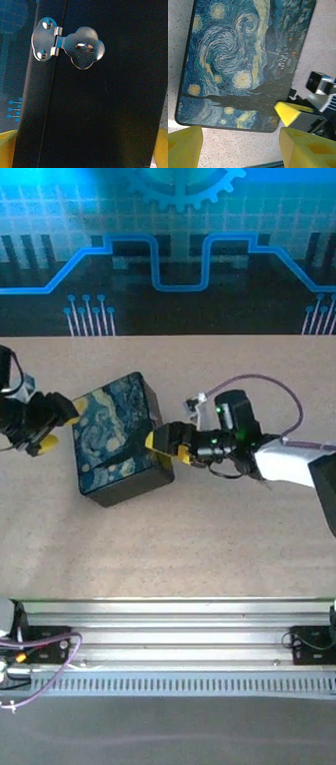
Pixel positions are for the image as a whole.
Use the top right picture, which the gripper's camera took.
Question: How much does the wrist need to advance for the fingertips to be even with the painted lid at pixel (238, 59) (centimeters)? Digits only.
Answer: 13

